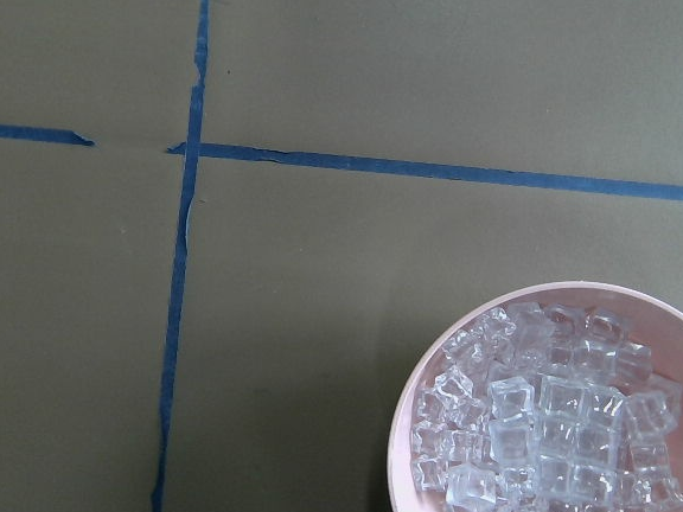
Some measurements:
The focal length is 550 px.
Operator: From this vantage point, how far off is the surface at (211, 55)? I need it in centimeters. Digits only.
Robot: 40.5
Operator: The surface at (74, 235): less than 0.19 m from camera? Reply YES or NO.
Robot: NO
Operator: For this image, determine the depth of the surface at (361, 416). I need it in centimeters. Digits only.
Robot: 39.7
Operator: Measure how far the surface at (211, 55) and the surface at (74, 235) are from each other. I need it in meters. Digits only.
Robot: 0.168
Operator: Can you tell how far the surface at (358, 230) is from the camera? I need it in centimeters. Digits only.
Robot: 39.7
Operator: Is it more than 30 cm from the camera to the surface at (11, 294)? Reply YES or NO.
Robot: YES
